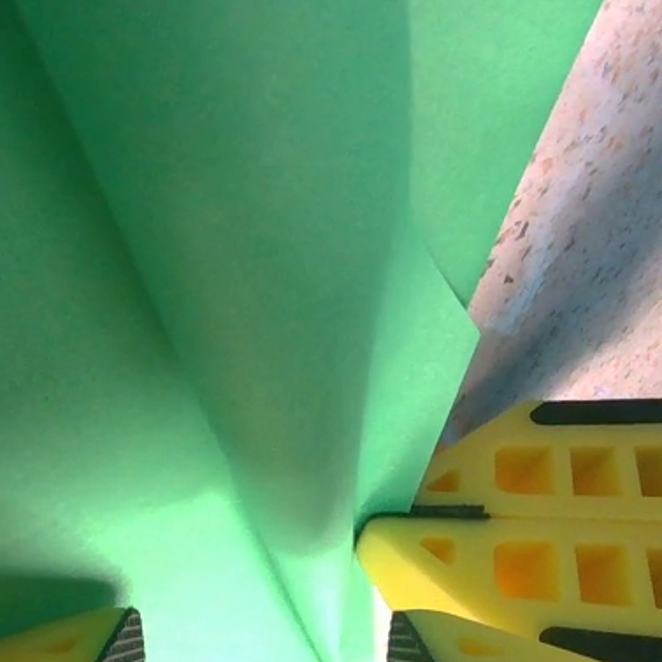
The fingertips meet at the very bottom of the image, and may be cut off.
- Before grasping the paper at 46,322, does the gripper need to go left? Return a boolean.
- true
